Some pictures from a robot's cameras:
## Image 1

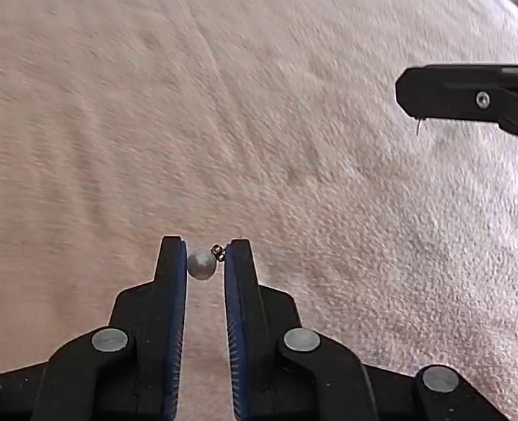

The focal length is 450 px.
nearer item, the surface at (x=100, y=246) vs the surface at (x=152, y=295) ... The surface at (x=152, y=295).
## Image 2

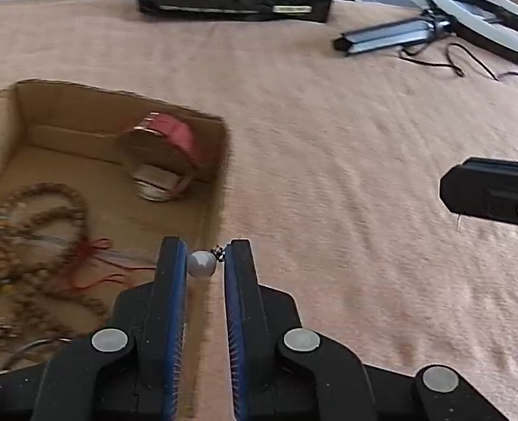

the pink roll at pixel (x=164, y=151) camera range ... 11 inches.
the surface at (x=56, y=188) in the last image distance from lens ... 11 inches.
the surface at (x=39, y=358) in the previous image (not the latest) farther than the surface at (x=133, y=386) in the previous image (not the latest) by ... 4 inches.
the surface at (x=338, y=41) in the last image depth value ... 19 inches.
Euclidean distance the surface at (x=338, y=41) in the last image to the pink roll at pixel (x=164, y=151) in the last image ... 11 inches.
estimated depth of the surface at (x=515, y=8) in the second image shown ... 27 inches.
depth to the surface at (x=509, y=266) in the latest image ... 13 inches.
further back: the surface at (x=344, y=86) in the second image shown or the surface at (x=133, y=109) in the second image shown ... The surface at (x=344, y=86) in the second image shown.
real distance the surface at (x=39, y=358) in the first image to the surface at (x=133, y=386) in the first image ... 5 inches.
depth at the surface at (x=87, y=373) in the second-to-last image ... 3 inches.
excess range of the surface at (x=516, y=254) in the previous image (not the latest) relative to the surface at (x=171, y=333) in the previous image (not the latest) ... 7 inches.
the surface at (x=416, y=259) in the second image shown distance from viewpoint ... 13 inches.
